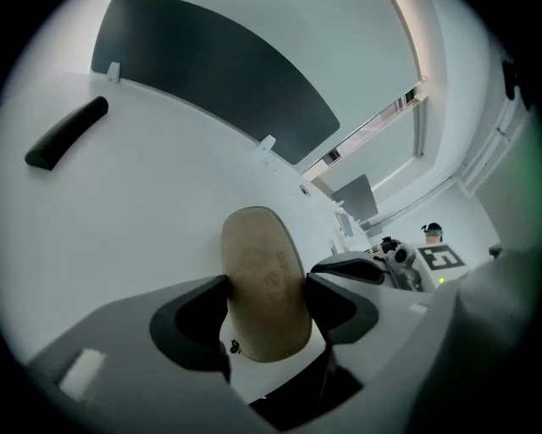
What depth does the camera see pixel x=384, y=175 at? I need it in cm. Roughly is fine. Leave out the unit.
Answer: 96
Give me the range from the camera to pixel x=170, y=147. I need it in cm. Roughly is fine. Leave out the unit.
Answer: 17
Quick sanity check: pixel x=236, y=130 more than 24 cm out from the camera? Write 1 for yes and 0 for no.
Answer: 1
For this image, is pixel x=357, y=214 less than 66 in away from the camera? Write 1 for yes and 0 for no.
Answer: 1
